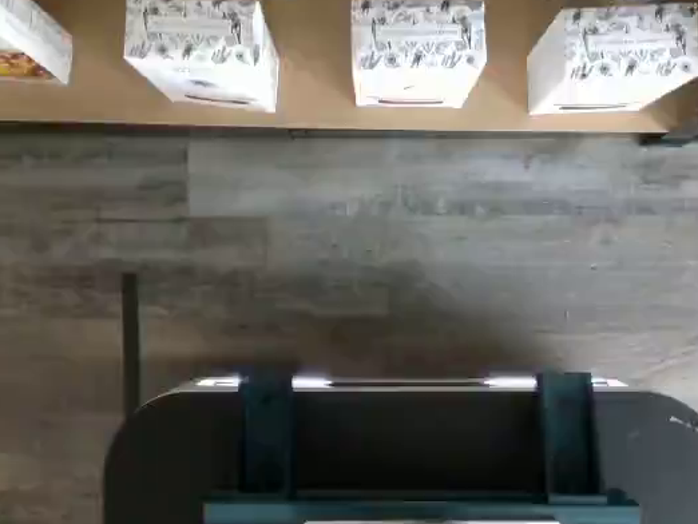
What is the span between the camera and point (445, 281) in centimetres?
97.4

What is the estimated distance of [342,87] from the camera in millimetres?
918

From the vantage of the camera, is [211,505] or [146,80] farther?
[146,80]

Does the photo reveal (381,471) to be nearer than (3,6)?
Yes

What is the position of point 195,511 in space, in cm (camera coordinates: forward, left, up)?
(64.9, 12.3, -20.0)

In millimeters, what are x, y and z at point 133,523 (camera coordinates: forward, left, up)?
(651, 174, -210)

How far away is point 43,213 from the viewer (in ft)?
3.26

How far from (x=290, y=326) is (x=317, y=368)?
0.06 m

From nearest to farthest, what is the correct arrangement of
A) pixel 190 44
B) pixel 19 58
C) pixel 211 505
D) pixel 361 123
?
pixel 211 505
pixel 190 44
pixel 19 58
pixel 361 123

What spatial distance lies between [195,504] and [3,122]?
583 mm

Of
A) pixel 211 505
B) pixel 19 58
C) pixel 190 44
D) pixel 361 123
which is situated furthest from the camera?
pixel 361 123

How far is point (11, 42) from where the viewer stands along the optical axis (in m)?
0.77

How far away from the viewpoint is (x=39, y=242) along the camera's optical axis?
99.2 cm

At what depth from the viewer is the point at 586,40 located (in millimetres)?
728

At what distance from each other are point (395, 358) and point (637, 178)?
1.189ft

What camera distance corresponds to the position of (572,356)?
969 millimetres

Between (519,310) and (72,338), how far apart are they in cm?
54.5

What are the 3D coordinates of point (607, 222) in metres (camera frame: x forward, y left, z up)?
(0.971, -0.311, 0.047)

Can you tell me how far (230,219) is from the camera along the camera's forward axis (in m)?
0.98

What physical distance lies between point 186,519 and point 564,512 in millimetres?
295

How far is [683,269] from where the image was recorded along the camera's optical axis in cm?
96.7

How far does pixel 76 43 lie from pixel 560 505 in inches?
28.27

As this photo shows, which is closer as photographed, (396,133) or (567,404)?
(567,404)
